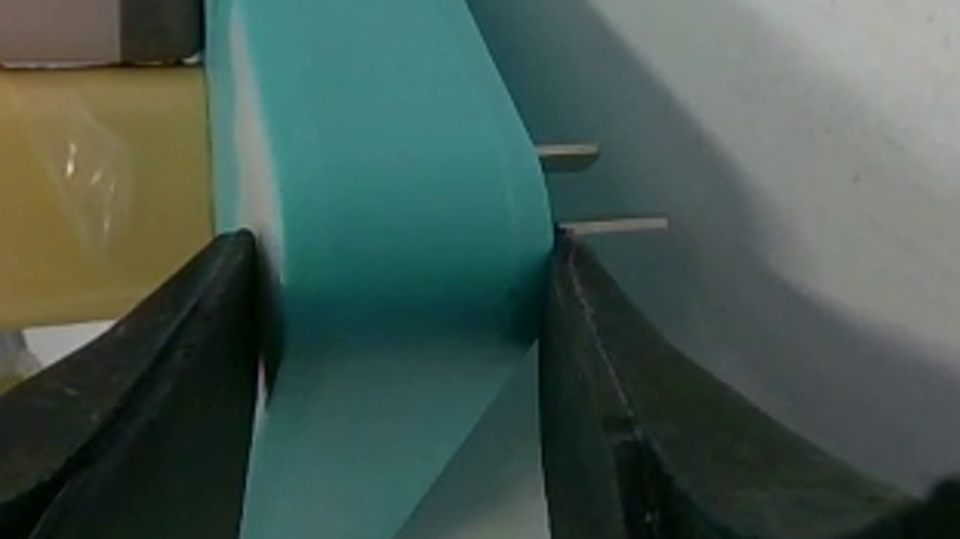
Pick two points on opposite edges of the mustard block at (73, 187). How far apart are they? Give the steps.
True span ≈ 3.9 cm
Edge pixels: (68, 70), (79, 323)
Span in the image = √((79 - 68)² + (323 - 70)²) = 253 px
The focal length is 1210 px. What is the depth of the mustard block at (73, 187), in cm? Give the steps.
Distance = focal length · true span / span in the image = 1210 · 3.9 / 253 = 18.7 cm
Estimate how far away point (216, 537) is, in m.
0.115
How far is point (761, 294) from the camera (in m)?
0.140
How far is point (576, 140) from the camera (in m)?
0.170
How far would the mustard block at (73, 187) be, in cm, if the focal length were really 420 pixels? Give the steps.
Distance = focal length · true span / span in the image = 420 · 3.9 / 253 = 6.5 cm
